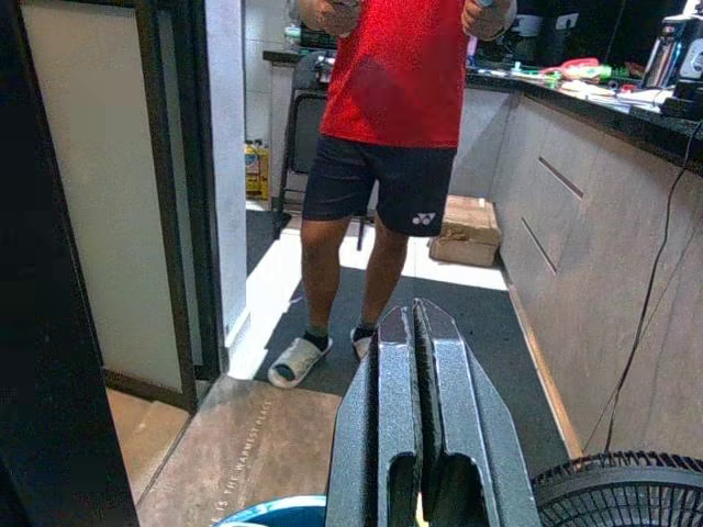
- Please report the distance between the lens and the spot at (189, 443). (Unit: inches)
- 44.6 in
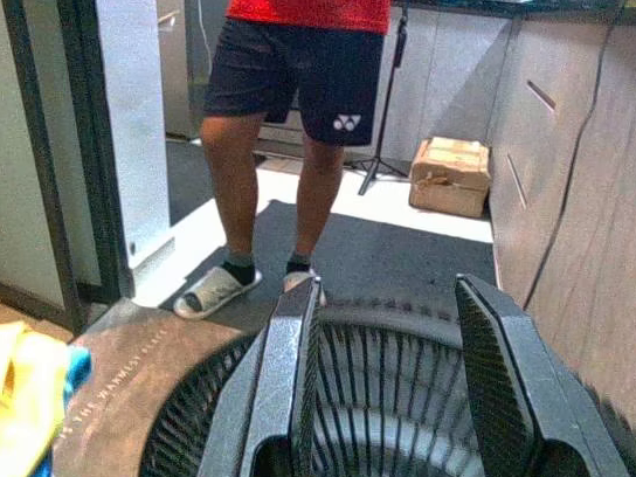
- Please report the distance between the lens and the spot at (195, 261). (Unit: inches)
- 59.0 in
